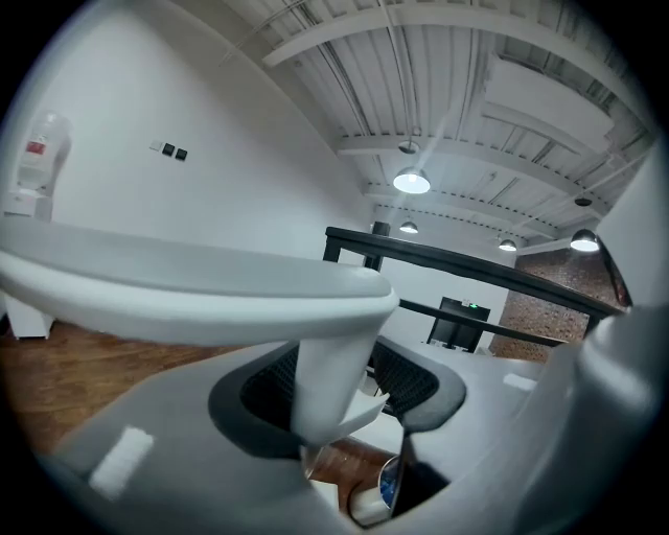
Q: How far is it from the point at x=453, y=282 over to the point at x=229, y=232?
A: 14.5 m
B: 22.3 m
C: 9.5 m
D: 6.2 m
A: D
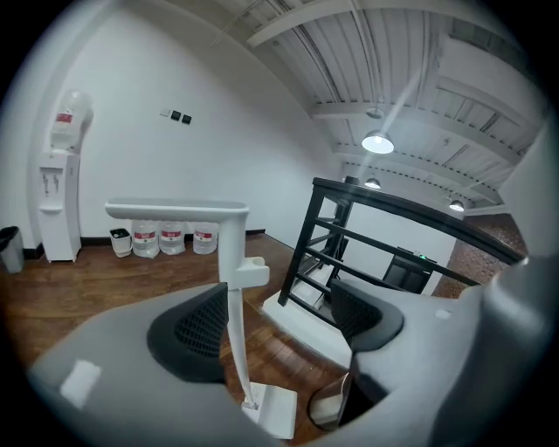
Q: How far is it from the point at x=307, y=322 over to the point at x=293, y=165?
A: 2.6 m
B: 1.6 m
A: A
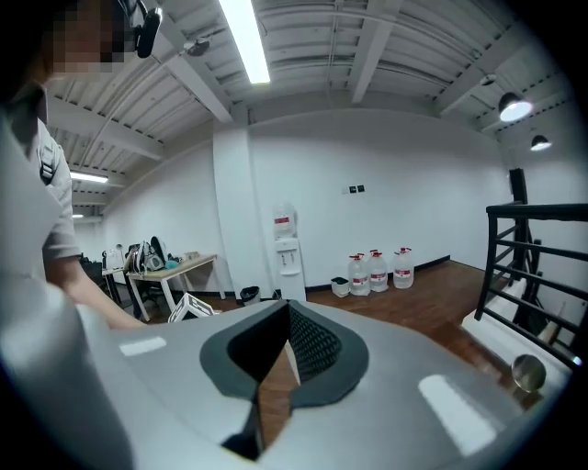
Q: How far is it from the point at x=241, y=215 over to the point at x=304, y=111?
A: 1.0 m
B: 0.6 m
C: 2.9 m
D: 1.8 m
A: D
